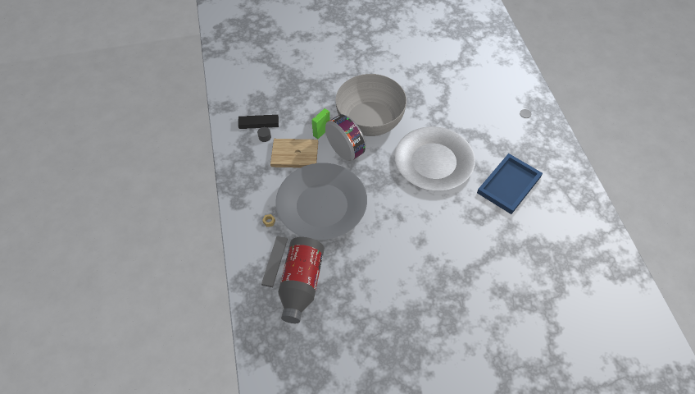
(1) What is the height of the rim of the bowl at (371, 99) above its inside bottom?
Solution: 5.4 cm
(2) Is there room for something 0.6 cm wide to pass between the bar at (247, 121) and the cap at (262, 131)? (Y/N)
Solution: Y
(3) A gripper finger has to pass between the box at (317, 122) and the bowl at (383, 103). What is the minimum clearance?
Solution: 1.4 cm
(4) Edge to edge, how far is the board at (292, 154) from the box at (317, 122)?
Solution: 0.7 cm
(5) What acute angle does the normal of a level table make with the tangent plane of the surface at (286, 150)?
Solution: 90°
